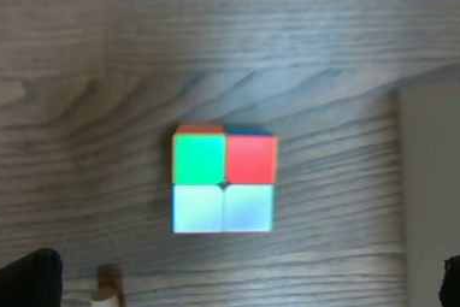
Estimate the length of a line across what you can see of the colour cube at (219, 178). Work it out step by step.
Real span ≈ 5.0 cm
Opposite edges: (174, 178), (275, 178)
Span in the image = 275 - 174 = 101 px
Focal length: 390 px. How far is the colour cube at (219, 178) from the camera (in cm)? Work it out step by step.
Distance from the camera = focal length · real span / span in the image = 390 · 5.0 / 101 = 19.3 cm
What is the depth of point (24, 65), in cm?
22.2
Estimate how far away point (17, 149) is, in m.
0.227
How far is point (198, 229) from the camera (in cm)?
19.5
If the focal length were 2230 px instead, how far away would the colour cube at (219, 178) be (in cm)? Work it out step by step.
Distance from the camera = focal length · real span / span in the image = 2230 · 5.0 / 101 = 110.4 cm
